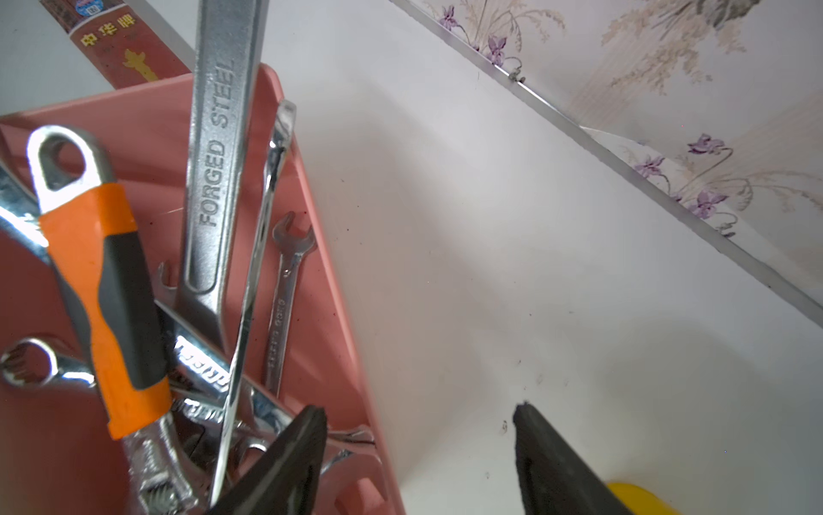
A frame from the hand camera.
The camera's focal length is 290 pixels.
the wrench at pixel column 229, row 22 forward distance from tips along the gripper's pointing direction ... 84 mm
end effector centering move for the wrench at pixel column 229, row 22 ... Left: 77 mm / up: 115 mm
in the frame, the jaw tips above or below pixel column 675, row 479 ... Above
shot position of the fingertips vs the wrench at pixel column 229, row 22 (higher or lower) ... Lower
